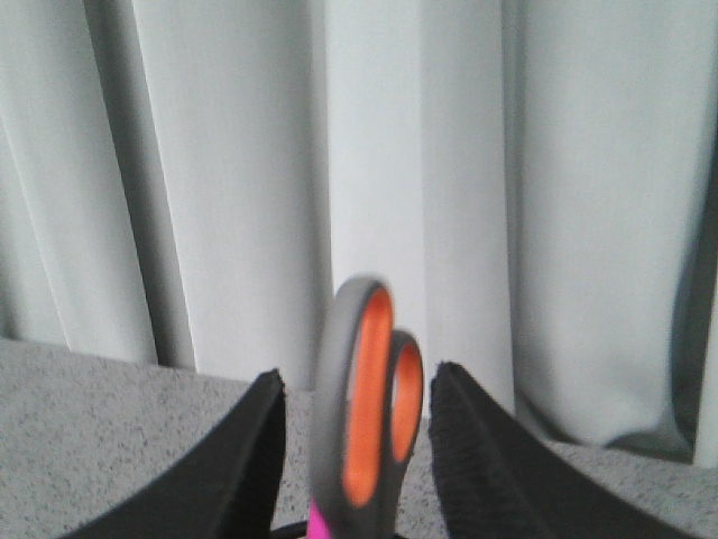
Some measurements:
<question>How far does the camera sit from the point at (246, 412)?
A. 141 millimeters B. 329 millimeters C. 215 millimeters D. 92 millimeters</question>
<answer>D</answer>
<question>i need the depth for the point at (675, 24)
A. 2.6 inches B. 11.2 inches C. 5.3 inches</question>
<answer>B</answer>
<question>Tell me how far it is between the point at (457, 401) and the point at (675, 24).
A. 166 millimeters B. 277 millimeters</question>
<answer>B</answer>
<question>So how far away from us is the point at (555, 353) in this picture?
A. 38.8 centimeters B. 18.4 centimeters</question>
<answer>A</answer>
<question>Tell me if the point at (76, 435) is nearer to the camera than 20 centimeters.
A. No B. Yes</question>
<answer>A</answer>
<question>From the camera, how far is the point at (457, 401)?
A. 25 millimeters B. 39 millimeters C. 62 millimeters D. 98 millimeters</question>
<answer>D</answer>
